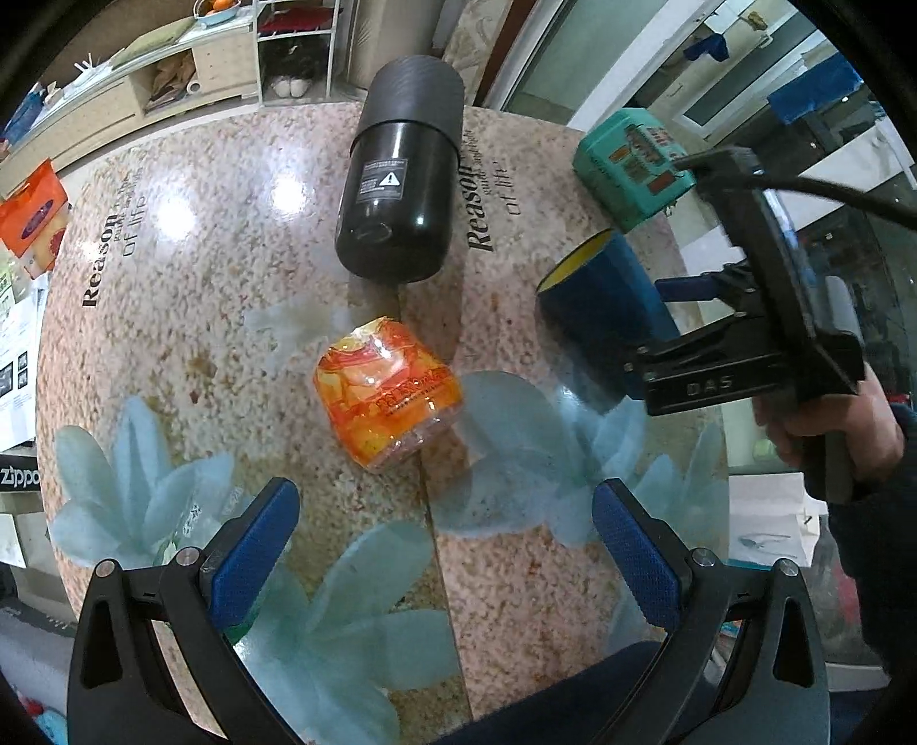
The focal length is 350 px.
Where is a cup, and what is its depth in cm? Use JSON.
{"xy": [602, 313], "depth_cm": 20.6}
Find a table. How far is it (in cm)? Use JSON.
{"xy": [230, 287], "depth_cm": 19.7}
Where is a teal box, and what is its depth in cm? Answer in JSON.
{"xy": [628, 164], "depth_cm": 23.2}
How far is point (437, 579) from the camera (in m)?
0.201
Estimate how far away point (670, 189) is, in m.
0.223
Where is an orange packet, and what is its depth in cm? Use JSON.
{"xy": [387, 393], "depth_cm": 15.0}
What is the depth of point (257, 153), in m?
0.217
